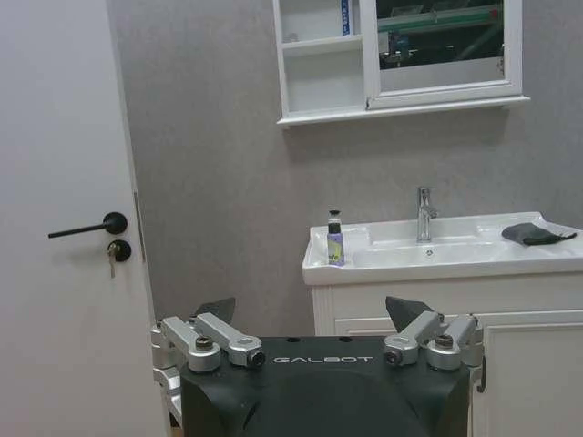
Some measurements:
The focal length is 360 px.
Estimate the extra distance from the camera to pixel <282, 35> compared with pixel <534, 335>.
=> 0.32 metres
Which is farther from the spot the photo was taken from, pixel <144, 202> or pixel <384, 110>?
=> pixel <144, 202>
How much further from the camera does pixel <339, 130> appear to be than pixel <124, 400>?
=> 0.37 metres
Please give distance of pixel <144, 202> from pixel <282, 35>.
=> 0.78 metres
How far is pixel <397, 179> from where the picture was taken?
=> 1.27 metres
